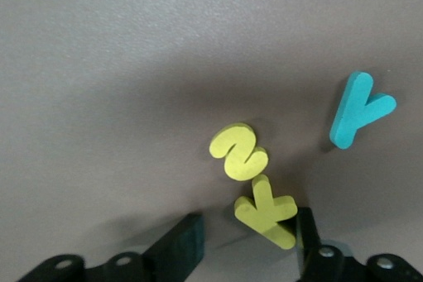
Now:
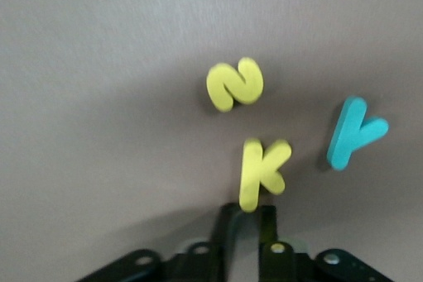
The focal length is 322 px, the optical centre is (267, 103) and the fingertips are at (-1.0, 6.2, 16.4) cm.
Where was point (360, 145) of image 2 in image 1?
[366, 123]
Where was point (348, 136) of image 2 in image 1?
[352, 112]
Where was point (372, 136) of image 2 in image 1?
[379, 113]
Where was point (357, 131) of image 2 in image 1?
[362, 108]
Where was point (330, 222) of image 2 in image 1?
[334, 207]
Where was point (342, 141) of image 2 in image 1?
[346, 119]
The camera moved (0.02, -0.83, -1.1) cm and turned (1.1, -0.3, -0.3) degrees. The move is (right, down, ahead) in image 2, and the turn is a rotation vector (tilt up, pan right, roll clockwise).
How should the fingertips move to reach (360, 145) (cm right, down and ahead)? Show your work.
Same point in image 1: (366, 123)
Lens distortion: small
Without the rotation = (366, 123) rotated by (-1.1, 0.3, 0.3) degrees = (368, 130)
Shift in y = 130 - 145 = -15 px
Pixels from centre = 130 - 103 = 27 px
Depth = (focal length * move down - pixels from centre * move ahead) / shift = (322 * (-0.83) - 27 * (-1.1)) / (-15) = (-267.26 - (-29.7)) / (-15) = -237.56 / (-15) = 15.8 cm
Right of the camera = (x - centre x) * depth / focal length = (360 - 267) * 15.8 / 322 = 4.6 cm
Down from the camera = (y - centre y) * depth / focal length = (145 - 103) * 15.8 / 322 = 2.1 cm
From the fingertips = (right, down, depth) - fingertips = (4.6, 2.1, 15.8) - (-1.0, 6.2, 16.4) = (5.6, -4.1, -0.6) cm
Would closing now pinch that exact spot? no
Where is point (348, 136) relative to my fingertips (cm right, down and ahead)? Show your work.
Same point in image 1: (352, 112)
Lens distortion: small
Without the rotation = (352, 112) rotated by (-1.1, 0.3, 0.3) degrees = (354, 119)
Shift in y = 119 - 136 = -17 px
Pixels from centre = 119 - 103 = 16 px
Depth = (focal length * move down - pixels from centre * move ahead) / shift = (322 * (-0.83) - 16 * (-1.1)) / (-17) = (-267.26 - (-17.6)) / (-17) = -249.66 / (-17) = 14.7 cm
Right of the camera = (x - centre x) * depth / focal length = (348 - 267) * 14.7 / 322 = 3.7 cm
Down from the camera = (y - centre y) * depth / focal length = (136 - 103) * 14.7 / 322 = 1.5 cm
From the fingertips = (right, down, depth) - fingertips = (3.7, 1.5, 14.7) - (-1.0, 6.2, 16.4) = (4.7, -4.7, -1.7) cm
Would closing now pinch that exact spot? no
